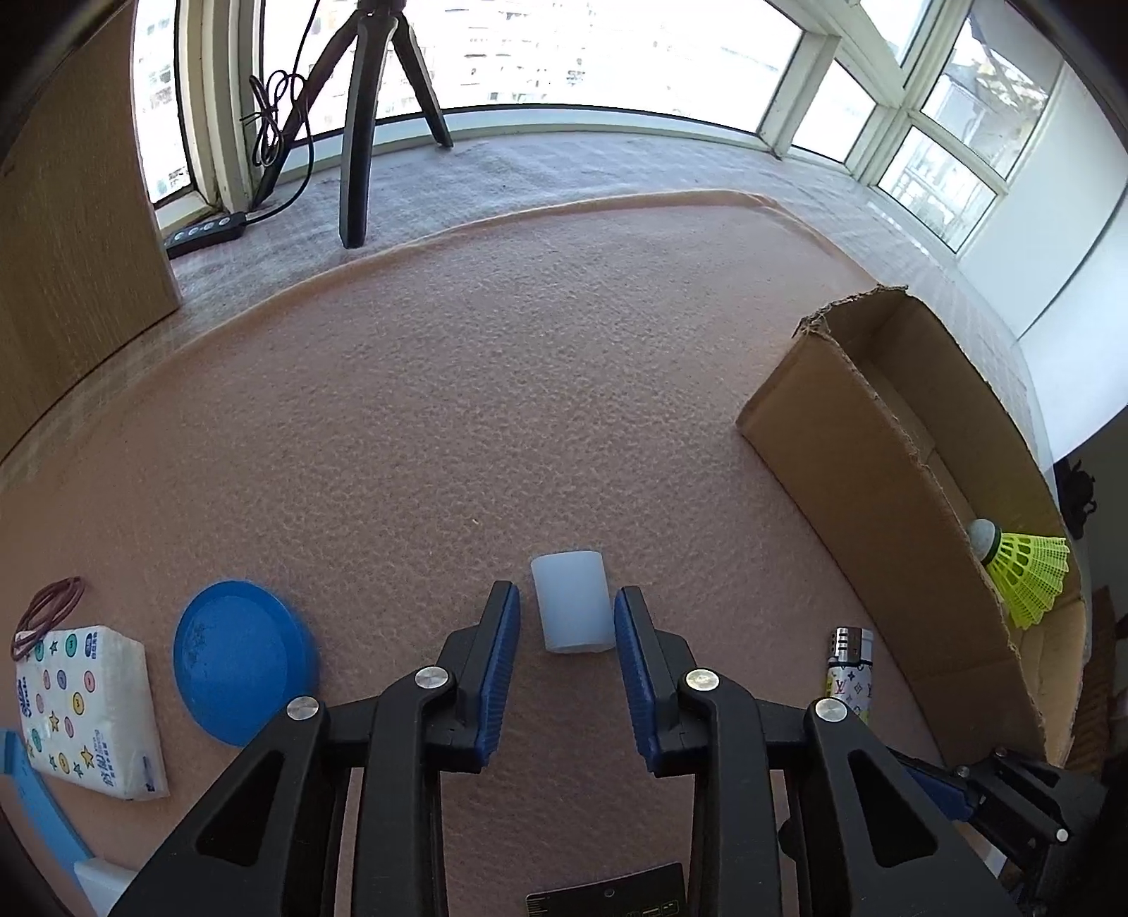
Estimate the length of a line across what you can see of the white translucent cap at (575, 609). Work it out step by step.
True size ≈ 3.1 cm
Endpoints: (565, 551), (583, 653)
Size in the image = √((583 - 565)² + (653 - 551)²) = 104 px
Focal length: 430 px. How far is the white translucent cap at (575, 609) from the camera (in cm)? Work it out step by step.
Depth = focal length · true size / size in the image = 430 · 3.1 / 104 = 12.8 cm
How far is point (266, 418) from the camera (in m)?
0.139
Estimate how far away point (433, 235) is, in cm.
20.7
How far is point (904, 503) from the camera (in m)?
0.117
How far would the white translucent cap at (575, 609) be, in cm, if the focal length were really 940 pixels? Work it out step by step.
Depth = focal length · true size / size in the image = 940 · 3.1 / 104 = 28.0 cm
